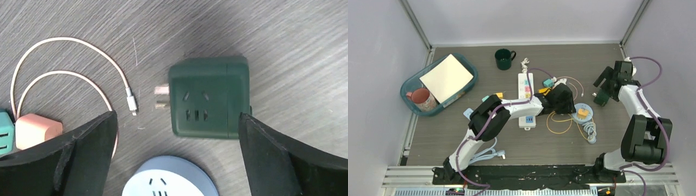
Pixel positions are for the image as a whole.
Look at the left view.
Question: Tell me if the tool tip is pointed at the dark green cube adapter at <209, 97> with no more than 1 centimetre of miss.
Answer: No

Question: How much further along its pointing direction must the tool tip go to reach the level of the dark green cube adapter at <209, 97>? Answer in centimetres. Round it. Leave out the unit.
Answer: 2

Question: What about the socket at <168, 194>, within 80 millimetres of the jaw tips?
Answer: No

